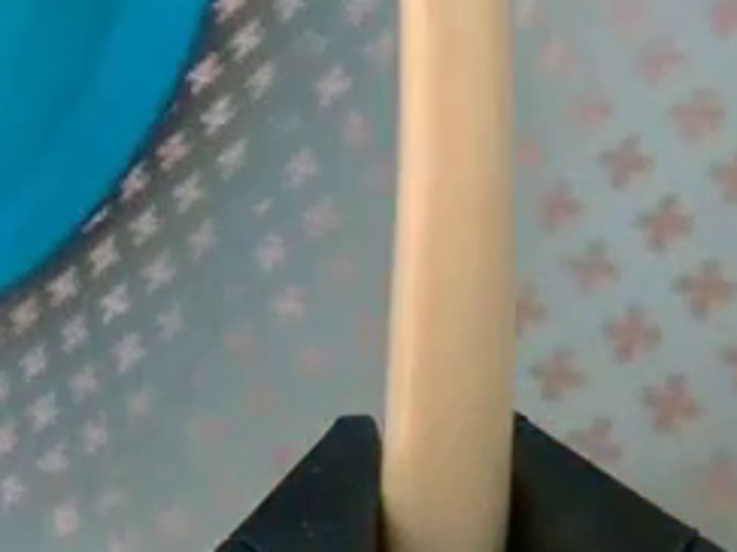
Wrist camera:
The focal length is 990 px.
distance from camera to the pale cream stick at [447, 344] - 8 cm
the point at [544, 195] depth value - 15 cm
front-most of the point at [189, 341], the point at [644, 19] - The point at [644, 19]
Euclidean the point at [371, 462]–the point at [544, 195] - 7 cm
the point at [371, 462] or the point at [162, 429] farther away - The point at [162, 429]
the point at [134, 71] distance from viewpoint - 17 cm
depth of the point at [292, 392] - 16 cm
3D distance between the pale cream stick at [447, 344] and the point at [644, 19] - 9 cm
